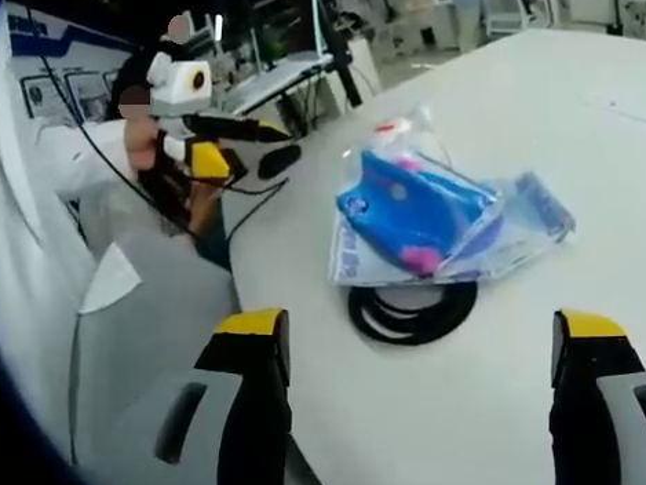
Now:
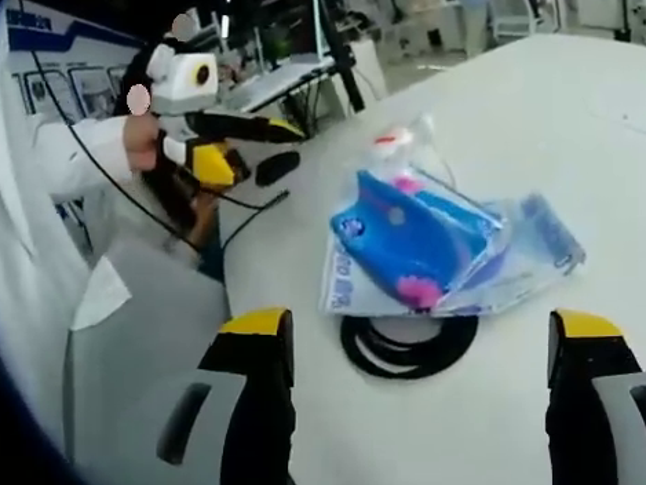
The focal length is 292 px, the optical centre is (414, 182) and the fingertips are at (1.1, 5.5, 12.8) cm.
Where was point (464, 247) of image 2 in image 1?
[462, 216]
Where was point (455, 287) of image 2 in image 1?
[455, 252]
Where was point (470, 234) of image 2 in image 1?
[467, 204]
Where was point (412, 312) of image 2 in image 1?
[415, 278]
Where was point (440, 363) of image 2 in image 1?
[441, 328]
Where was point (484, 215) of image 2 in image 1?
[480, 191]
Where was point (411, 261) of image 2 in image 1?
[412, 232]
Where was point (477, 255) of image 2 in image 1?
[474, 222]
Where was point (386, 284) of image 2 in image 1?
[390, 255]
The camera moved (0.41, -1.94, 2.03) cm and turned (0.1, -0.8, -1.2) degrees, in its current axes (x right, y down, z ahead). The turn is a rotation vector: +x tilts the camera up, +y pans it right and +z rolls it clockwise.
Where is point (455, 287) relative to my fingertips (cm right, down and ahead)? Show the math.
Match in image 1: (455, 252)
Lens distortion: too large to triangulate
Depth ≈ 19.7 cm
Right of the camera ≈ 2.9 cm
Down from the camera ≈ 7.5 cm
From the fingertips = (right, down, depth) - fingertips = (2.9, 7.5, 19.7) - (1.1, 5.5, 12.8) = (1.8, 2.0, 6.9) cm
Between the fingers? no
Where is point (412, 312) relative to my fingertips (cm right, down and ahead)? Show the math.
Match in image 1: (415, 278)
Lens distortion: too large to triangulate
Depth ≈ 19.7 cm
Right of the camera ≈ -0.1 cm
Down from the camera ≈ 9.5 cm
From the fingertips = (right, down, depth) - fingertips = (-0.1, 9.5, 19.7) - (1.1, 5.5, 12.8) = (-1.2, 4.0, 6.9) cm
Between the fingers? no
